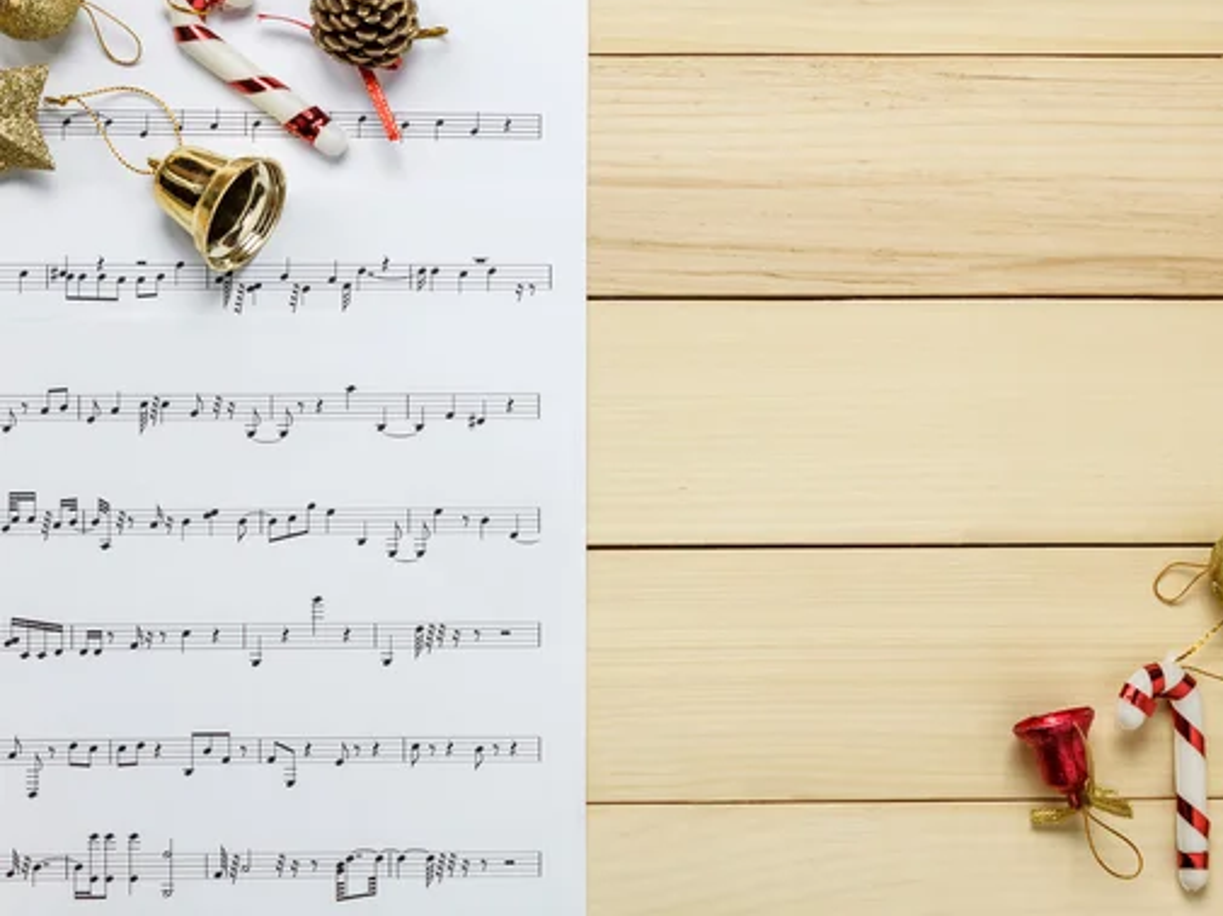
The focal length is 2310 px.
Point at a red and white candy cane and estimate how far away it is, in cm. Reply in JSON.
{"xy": [1185, 757], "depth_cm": 69.2}
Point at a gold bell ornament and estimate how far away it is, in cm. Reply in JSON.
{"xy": [207, 192], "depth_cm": 67.0}
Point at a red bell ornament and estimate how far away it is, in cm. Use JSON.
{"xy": [1074, 776], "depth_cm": 67.9}
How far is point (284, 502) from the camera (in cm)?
69.3
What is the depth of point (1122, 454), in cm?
70.1
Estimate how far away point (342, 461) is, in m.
0.693
